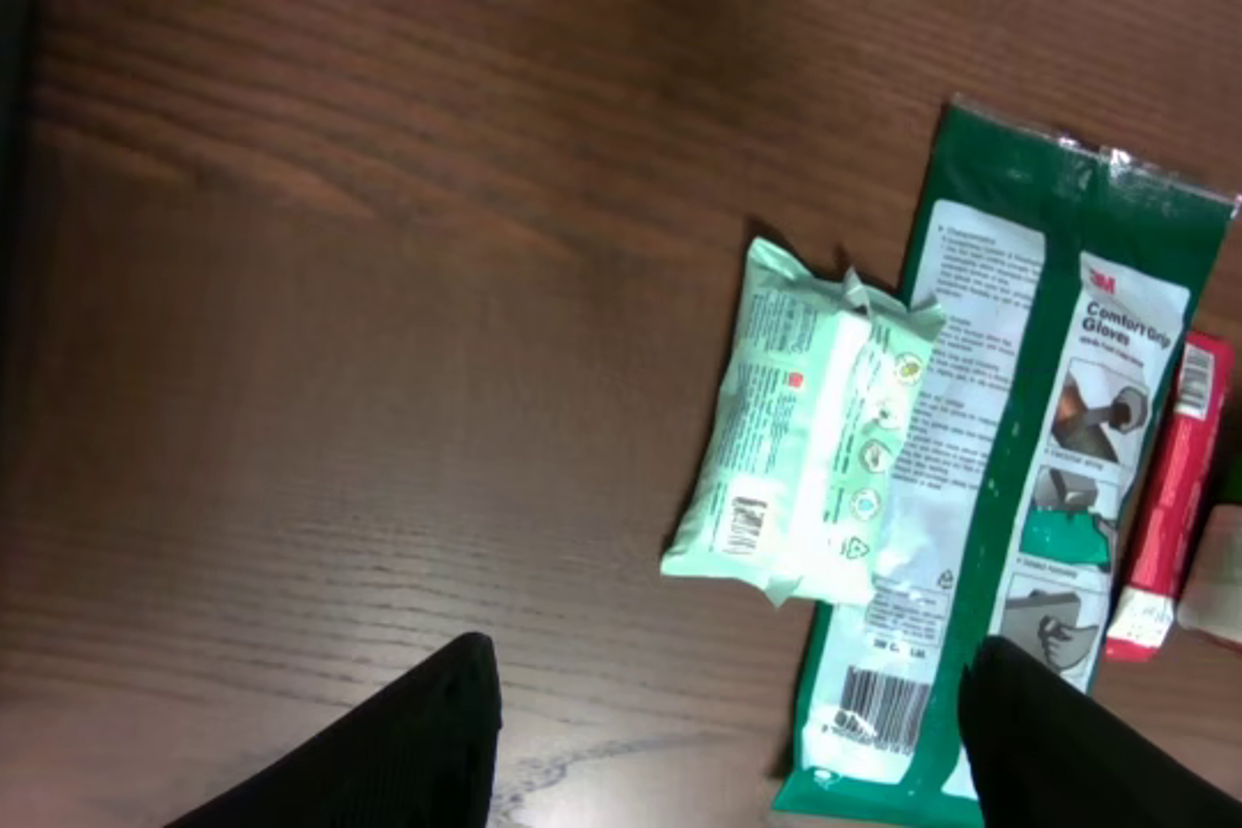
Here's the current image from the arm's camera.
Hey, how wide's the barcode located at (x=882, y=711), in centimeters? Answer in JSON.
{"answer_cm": 3.5}
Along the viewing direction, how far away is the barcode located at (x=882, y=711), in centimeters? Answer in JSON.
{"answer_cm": 30.6}
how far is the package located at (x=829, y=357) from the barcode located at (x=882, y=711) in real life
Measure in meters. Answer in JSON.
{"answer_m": 0.148}
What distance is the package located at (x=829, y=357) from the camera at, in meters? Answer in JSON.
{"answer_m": 0.276}
